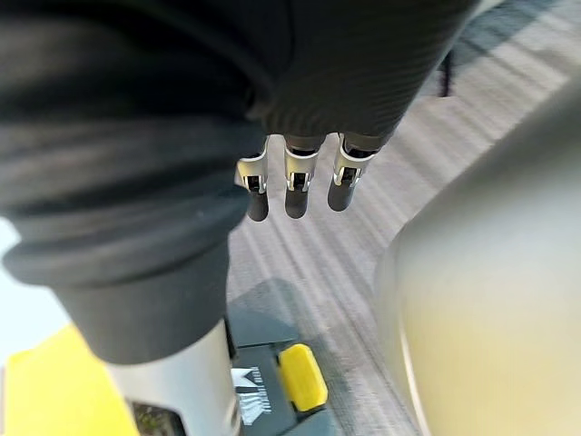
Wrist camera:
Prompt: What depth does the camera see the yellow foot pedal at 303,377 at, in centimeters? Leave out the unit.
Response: 54.4

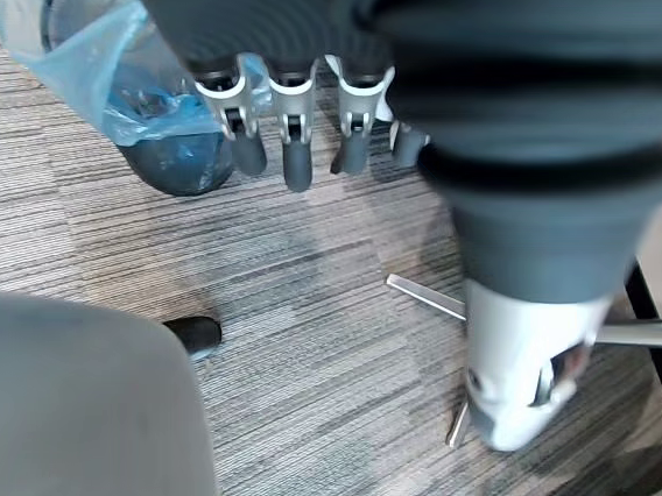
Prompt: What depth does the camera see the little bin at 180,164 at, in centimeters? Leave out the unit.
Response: 47.6

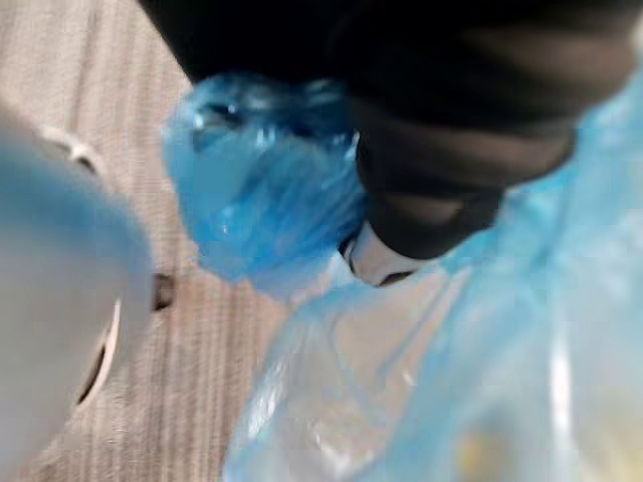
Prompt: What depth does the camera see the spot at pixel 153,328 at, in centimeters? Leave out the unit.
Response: 48.9

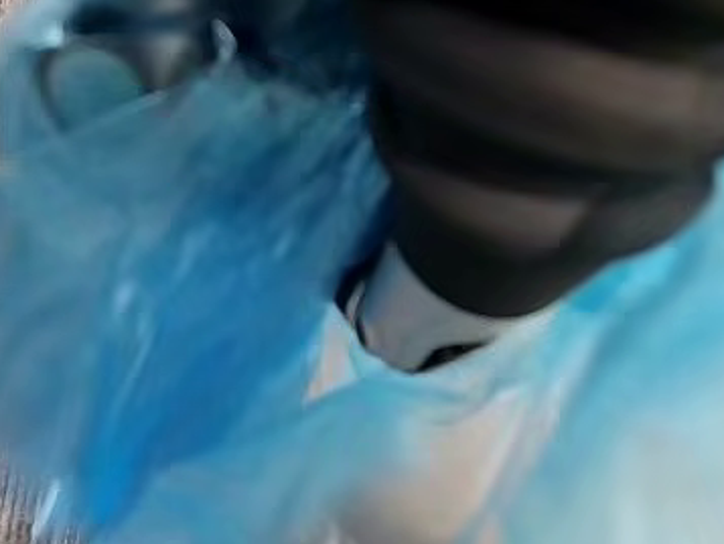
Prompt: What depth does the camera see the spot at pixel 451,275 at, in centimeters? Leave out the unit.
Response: 8.4

